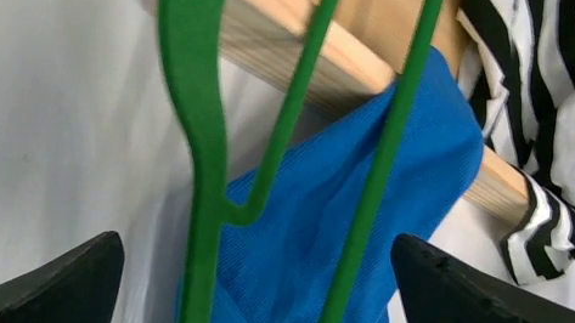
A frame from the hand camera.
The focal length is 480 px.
### Does the TCP fall short of the cloth at (558, 7) after 0.2 m along its heading? (Y/N)
Y.

### Checking alignment with the cloth at (558, 7): does the arm go left or right?
Right.

### fingertips—the blue garment at (280, 260) distance?
0.066 m.

